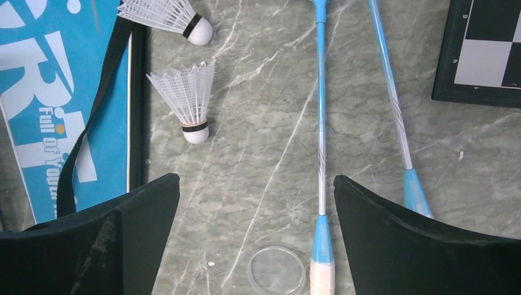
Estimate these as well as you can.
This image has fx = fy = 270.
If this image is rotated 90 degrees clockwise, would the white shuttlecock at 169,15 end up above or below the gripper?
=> above
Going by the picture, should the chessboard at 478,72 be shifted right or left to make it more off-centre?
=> right
